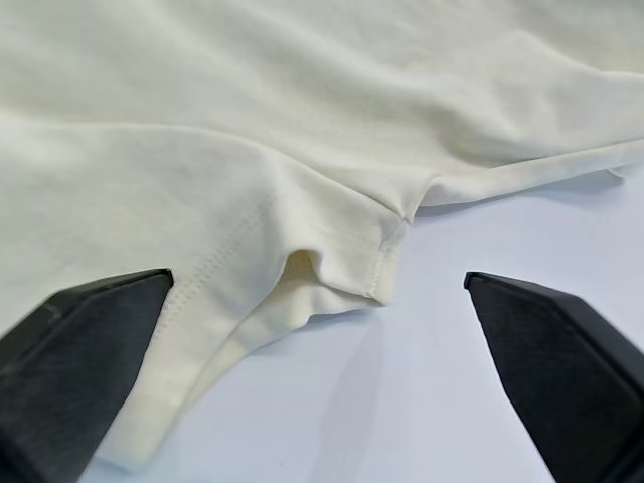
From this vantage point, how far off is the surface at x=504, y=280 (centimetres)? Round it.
8 centimetres.
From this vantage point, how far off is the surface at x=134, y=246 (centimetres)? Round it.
10 centimetres.
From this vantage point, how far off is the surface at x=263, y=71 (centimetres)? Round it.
13 centimetres.
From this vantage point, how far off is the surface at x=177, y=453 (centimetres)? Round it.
10 centimetres.
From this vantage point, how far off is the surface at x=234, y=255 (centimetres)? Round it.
11 centimetres.
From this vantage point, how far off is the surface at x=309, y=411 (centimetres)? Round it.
11 centimetres.
